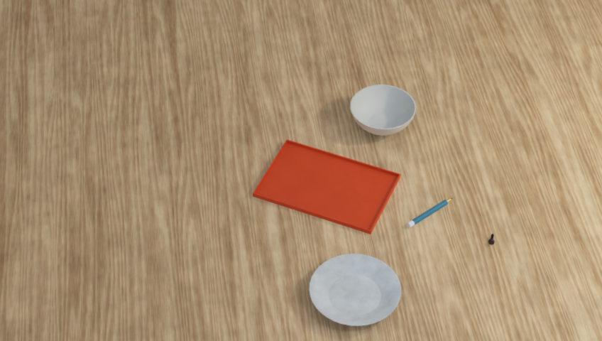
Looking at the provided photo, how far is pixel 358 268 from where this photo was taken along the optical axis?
2701 mm

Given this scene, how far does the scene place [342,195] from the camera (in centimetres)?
286.7

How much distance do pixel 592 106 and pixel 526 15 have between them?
391mm

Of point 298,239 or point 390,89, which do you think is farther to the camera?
point 390,89

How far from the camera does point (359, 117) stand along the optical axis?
3037 mm

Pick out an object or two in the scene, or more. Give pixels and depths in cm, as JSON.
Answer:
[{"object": "tray", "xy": [327, 186], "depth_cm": 288.7}, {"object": "marker", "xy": [428, 212], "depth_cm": 281.6}]

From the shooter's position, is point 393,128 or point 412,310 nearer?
point 412,310

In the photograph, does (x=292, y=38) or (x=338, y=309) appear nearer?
(x=338, y=309)

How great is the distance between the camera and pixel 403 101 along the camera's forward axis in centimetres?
305.2

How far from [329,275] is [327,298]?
0.063 metres

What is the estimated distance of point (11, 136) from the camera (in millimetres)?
3007

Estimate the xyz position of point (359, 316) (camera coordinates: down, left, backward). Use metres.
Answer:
(0.318, -0.128, -2.610)

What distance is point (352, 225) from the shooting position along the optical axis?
278.9 centimetres

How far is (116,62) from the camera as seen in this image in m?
3.209

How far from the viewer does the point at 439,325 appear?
8.534ft

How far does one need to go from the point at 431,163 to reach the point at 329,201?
285 millimetres

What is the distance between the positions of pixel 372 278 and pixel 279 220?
0.276 metres

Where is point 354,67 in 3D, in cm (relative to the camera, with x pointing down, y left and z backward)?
(-27.4, -14.3, -319.6)
